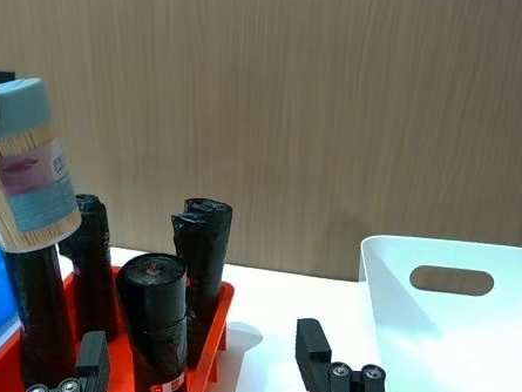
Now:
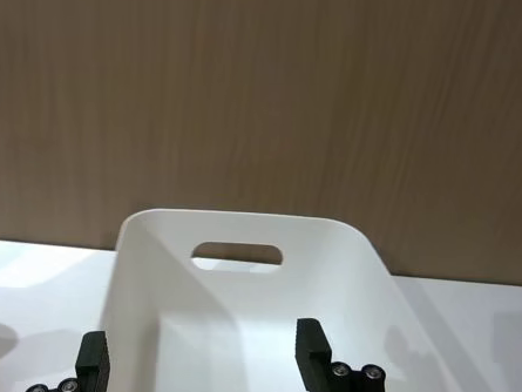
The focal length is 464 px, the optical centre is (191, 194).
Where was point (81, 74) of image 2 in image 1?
[311, 132]
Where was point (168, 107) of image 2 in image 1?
[381, 158]
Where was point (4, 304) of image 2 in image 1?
[244, 311]
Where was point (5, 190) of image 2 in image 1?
[236, 223]
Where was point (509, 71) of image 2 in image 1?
out of view
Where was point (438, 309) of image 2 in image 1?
out of view
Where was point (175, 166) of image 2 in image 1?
[383, 206]
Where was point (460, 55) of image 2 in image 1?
out of view
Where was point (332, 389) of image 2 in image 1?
on the gripper
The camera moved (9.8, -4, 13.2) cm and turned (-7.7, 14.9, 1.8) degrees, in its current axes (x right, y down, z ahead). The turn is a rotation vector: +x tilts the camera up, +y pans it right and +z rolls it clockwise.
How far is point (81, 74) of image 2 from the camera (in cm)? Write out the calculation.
Same point in image 1: (311, 132)
Lens distortion: small
With the camera's turn undone = (311, 132) rotated by (7.7, -14.9, -1.8) degrees = (186, 68)
Shift in x = 186 - 81 = 105 px
Pixels from centre = 186 - 191 = -5 px
Depth = (focal length * move right - pixels from centre * move ahead) / shift = (464 * 9.8 - (-5) * 13.2) / 105 = (4547.2 - (-66)) / 105 = 4613.2 / 105 = 43.9 cm
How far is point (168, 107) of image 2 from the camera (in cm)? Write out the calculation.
Same point in image 1: (381, 158)
Lens distortion: small
With the camera's turn undone = (381, 158) rotated by (7.7, -14.9, -1.8) degrees = (251, 95)
Shift in x = 251 - 168 = 83 px
Pixels from centre = 251 - 191 = 60 px
Depth = (focal length * move right - pixels from centre * move ahead) / shift = (464 * 9.8 - 60 * 13.2) / 83 = (4547.2 - 792) / 83 = 3755.2 / 83 = 45.2 cm
